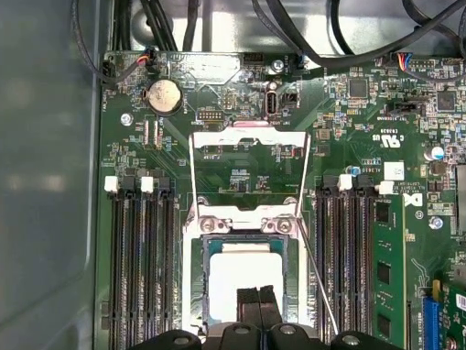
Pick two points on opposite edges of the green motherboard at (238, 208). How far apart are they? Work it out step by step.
True size ≈ 22.7 cm
Edge pixels: (98, 206), (463, 212)
Size in the image = √((463 - 98)² + (212 - 206)²) = 365 px
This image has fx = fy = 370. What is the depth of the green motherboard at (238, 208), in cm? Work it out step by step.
Depth = focal length × true size / size in the image = 370 × 22.7 / 365 = 23.0 cm
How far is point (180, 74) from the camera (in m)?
0.230
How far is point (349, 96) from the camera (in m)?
0.233
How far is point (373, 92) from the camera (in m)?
0.233
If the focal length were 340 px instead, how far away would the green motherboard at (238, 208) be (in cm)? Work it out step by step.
Depth = focal length × true size / size in the image = 340 × 22.7 / 365 = 21.1 cm
